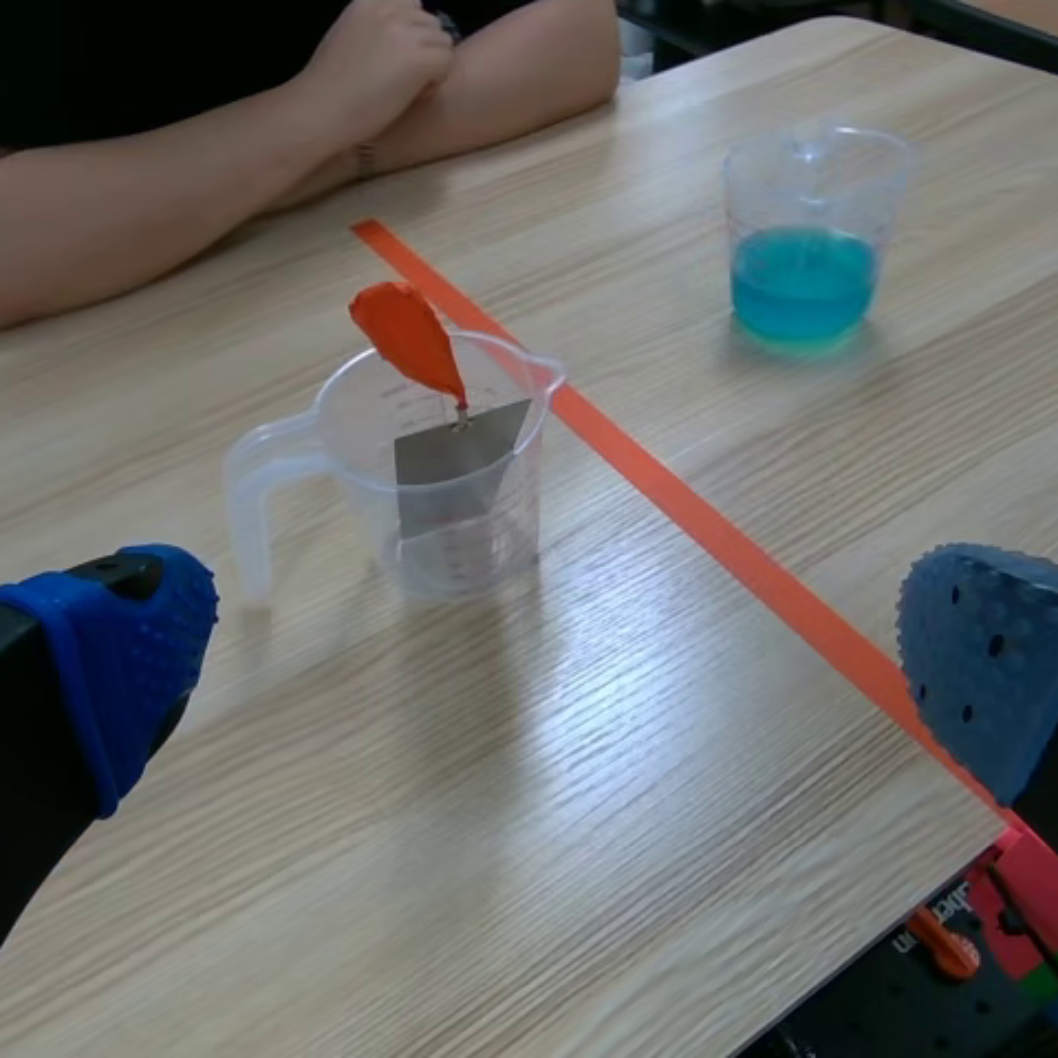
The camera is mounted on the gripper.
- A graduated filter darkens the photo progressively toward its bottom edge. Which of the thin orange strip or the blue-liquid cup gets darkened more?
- The thin orange strip.
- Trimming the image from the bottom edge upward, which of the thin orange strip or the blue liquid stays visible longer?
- The blue liquid.
